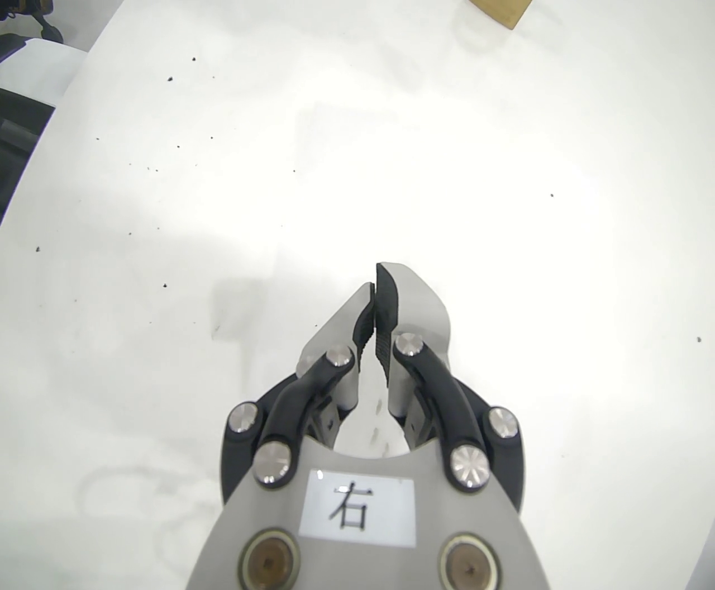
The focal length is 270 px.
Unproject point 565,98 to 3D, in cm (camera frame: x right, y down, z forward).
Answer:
(14.9, -13.4, 18.2)

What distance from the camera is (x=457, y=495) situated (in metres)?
0.052

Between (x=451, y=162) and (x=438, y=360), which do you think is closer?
(x=438, y=360)

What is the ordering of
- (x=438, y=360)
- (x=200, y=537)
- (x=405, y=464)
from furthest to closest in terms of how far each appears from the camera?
(x=200, y=537), (x=438, y=360), (x=405, y=464)

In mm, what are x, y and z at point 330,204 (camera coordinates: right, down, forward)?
(-17, -48, 161)

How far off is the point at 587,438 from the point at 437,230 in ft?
0.544

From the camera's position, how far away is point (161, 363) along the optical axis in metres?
0.146

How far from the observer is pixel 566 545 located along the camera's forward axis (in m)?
0.155

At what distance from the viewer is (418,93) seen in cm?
17.3

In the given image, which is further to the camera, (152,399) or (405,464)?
(152,399)

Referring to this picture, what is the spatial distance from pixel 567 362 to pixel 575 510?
98 millimetres

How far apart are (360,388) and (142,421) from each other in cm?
12.6

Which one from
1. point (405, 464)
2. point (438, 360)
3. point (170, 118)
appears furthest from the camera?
point (170, 118)

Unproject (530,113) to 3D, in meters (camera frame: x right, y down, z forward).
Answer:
(0.118, -0.119, 0.178)

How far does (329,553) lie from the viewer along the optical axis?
0.044 metres

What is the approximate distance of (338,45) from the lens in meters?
0.173

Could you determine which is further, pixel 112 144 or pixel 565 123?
pixel 565 123

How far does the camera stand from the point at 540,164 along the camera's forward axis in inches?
6.87

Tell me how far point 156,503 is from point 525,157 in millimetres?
311

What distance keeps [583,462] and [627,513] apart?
0.063 m

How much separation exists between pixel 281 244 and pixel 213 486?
142 mm

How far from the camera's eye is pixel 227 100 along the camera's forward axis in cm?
16.4

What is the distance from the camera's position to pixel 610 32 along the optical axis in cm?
19.3
